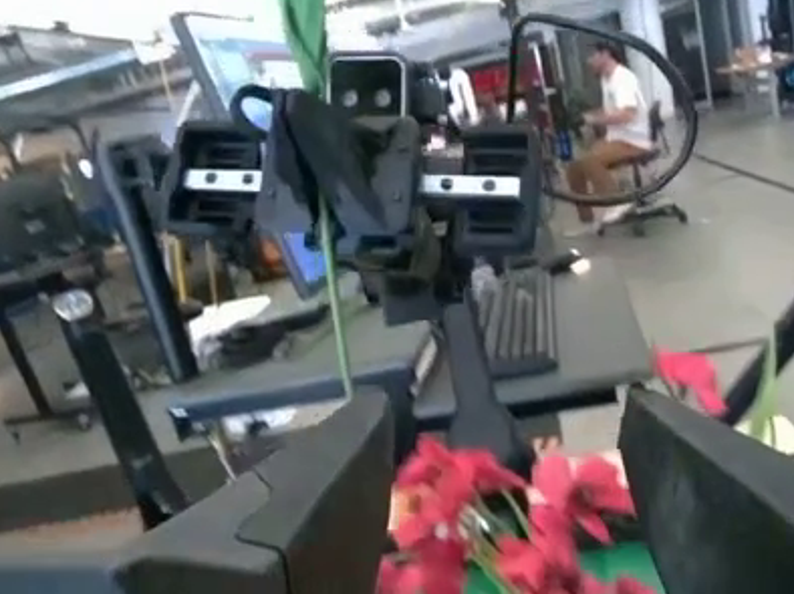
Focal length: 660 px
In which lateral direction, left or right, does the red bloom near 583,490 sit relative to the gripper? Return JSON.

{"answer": "right"}

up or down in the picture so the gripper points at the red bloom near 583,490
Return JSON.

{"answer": "down"}

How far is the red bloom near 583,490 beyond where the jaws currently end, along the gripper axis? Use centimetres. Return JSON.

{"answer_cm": 10}

